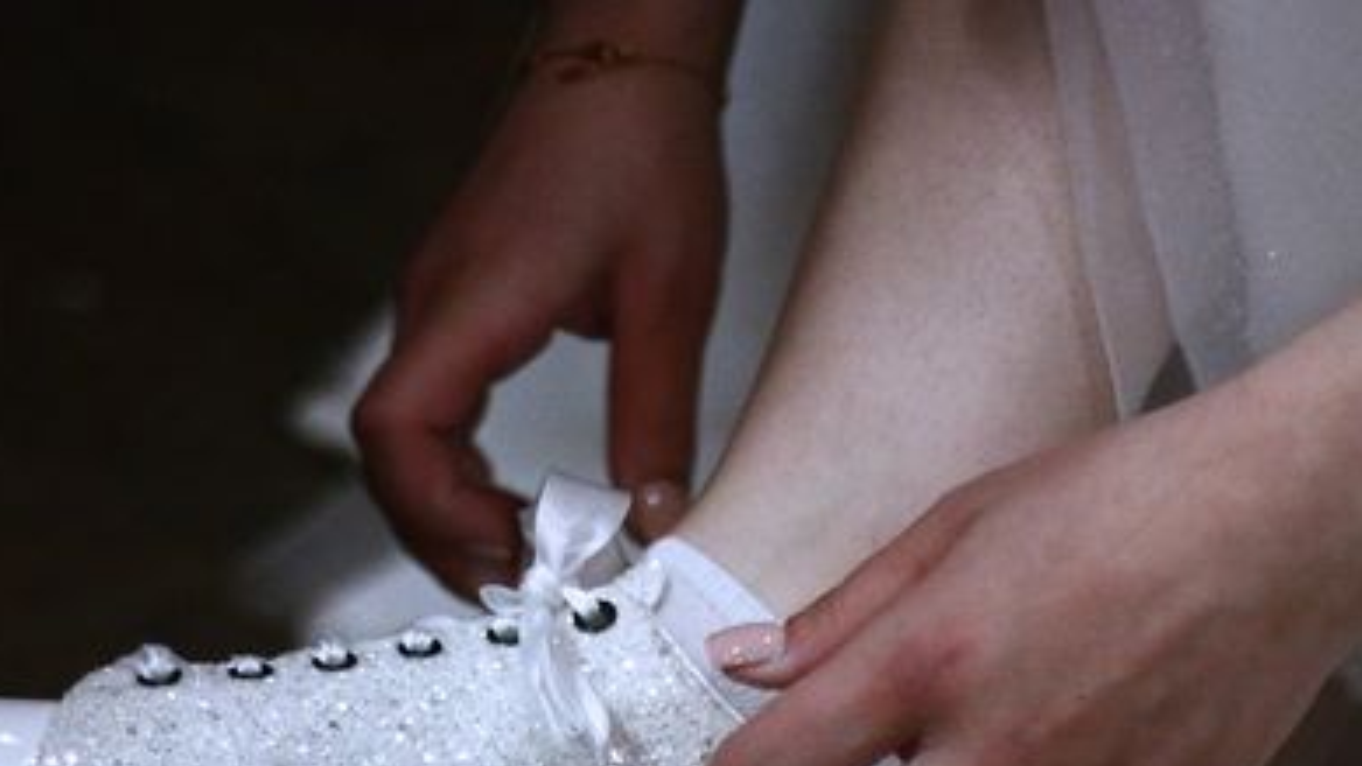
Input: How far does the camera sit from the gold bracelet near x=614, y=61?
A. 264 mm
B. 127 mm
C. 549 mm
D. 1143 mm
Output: D. 1143 mm
